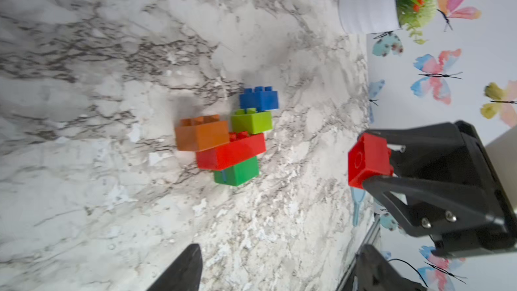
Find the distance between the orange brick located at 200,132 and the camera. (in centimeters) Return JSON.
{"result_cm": 17.3}
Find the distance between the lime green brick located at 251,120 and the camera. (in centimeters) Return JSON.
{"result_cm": 22.1}
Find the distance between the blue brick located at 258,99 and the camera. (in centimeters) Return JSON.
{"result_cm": 23.4}
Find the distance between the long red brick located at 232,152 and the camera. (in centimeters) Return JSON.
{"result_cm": 20.0}
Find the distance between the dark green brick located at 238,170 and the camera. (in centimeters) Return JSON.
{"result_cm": 20.6}
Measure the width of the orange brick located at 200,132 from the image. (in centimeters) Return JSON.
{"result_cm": 2.6}
